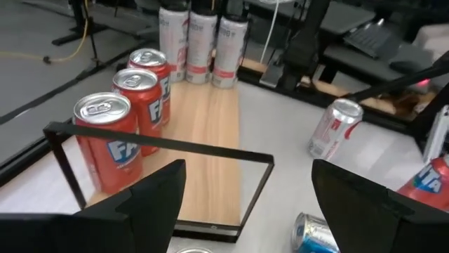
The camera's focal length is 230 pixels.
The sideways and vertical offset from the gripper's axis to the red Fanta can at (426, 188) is three hundred fifteen millimetres right and one hundred sixty-one millimetres down.
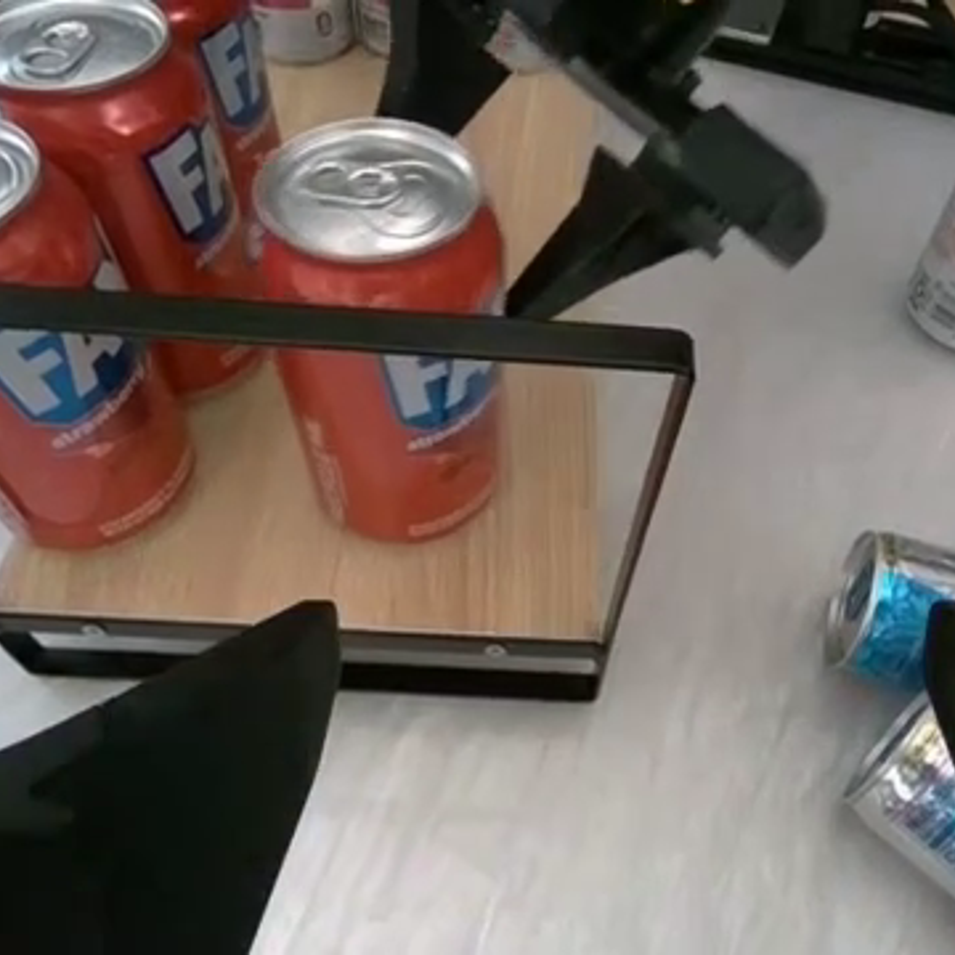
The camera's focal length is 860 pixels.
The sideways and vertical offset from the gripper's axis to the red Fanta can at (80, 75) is one hundred thirty-three millimetres left and eighty-one millimetres up.
